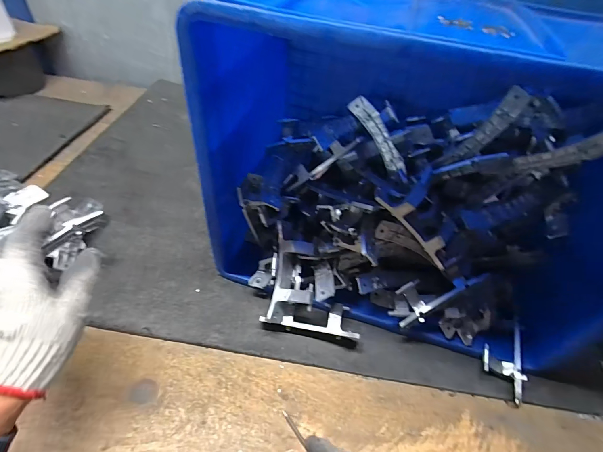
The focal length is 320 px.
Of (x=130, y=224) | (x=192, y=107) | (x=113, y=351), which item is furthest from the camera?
(x=130, y=224)

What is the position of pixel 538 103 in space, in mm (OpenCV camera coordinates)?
(320, -166, 436)

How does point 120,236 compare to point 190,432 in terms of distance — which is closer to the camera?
point 190,432

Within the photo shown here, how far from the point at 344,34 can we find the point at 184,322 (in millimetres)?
439

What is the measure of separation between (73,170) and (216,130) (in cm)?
52.2

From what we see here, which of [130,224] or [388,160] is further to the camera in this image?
[130,224]

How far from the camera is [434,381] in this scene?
18.40 inches

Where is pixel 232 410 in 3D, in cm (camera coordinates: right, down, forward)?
(-8.9, 24.0, 41.9)

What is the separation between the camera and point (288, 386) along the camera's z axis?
17.52 inches

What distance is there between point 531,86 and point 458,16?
0.22 metres

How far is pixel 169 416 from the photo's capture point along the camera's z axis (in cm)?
40.9

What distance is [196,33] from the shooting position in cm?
29.8

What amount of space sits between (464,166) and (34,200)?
0.71m

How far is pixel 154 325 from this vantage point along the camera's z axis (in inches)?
19.03

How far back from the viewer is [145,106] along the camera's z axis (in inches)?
35.43

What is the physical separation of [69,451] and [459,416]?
48.6cm

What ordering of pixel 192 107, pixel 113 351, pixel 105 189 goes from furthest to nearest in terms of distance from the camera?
pixel 105 189, pixel 113 351, pixel 192 107

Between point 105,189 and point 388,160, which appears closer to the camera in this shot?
point 388,160

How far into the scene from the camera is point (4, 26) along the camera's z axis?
854 millimetres

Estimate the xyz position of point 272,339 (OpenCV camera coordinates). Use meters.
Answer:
(-0.044, 0.171, 0.488)

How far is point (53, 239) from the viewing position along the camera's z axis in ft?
1.55

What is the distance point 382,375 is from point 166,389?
30.0 centimetres

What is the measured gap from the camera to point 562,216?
48.0 centimetres
